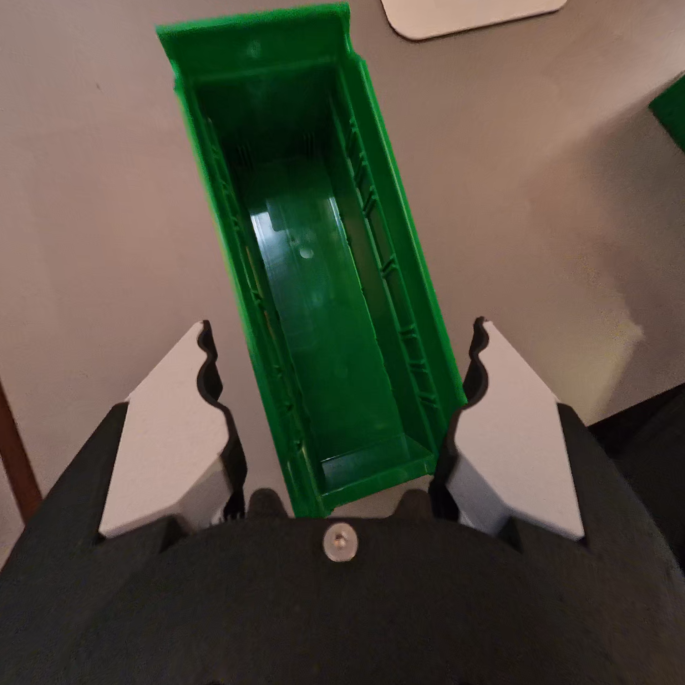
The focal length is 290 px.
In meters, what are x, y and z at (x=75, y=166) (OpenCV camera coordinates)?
(-0.241, -0.159, 0.260)

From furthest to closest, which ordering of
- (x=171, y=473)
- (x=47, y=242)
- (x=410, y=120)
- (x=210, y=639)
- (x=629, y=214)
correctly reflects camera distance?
(x=629, y=214) → (x=410, y=120) → (x=47, y=242) → (x=171, y=473) → (x=210, y=639)

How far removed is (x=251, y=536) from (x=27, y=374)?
1.059ft

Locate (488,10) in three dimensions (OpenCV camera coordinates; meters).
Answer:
(0.161, -0.365, 0.316)

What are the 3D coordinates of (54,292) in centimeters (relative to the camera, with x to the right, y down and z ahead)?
(-25.4, -4.4, 25.3)

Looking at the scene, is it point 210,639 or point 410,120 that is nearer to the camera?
point 210,639

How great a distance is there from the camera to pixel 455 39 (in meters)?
0.314

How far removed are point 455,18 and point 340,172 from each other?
0.256m

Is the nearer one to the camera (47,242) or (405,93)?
(47,242)

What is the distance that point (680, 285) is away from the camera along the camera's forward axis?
33.7 centimetres

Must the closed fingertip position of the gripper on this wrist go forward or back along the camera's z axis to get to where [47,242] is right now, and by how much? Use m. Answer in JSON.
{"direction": "forward", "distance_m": 0.102}

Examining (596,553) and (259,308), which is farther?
(259,308)

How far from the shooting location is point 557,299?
1.037 ft

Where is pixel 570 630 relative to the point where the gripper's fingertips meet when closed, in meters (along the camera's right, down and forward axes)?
(0.032, 0.056, -0.112)

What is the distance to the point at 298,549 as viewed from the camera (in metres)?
0.048

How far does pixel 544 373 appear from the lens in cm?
31.0

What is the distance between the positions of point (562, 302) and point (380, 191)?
0.856 feet

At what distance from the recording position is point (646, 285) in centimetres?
33.1

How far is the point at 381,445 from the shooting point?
0.250 m

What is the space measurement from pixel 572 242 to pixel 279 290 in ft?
1.076

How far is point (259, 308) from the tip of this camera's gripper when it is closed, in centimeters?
5.6

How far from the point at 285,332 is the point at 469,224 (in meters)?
0.227

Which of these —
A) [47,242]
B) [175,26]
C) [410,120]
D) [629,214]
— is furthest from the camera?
[629,214]

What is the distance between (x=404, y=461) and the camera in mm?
216

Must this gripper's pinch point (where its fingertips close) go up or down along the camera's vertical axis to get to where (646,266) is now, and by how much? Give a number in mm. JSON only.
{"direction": "up", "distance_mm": 73}

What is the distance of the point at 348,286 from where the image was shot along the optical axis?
262mm

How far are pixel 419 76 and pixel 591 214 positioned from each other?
245 millimetres
